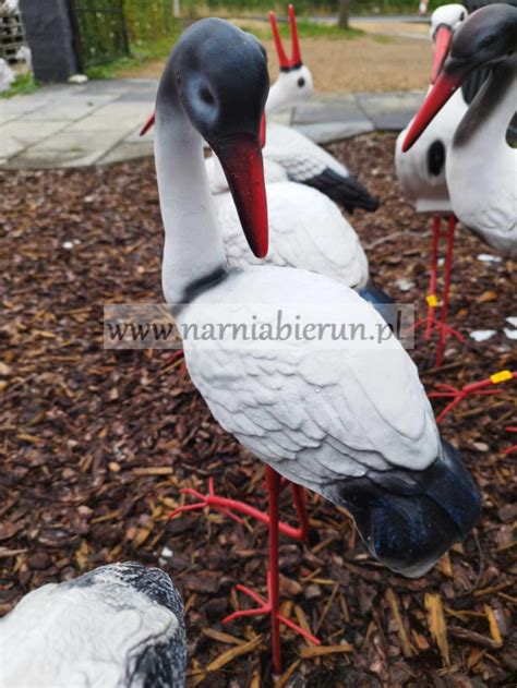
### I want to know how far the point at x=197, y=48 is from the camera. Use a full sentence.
The point at x=197, y=48 sits 675 millimeters from the camera.

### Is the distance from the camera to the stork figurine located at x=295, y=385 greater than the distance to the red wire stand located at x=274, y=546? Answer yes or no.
No

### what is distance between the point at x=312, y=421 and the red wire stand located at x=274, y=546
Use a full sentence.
A straight line from the point at x=312, y=421 to the red wire stand located at x=274, y=546 would be 246 millimeters long.

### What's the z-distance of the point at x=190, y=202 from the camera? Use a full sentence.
From where the picture was taken, the point at x=190, y=202 is about 794 millimeters away.

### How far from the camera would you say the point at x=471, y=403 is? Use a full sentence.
The camera is separated from the point at x=471, y=403 by 1258 millimeters.

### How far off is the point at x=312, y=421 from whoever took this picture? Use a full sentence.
The distance between the lens and the point at x=312, y=421 is 707 millimeters.

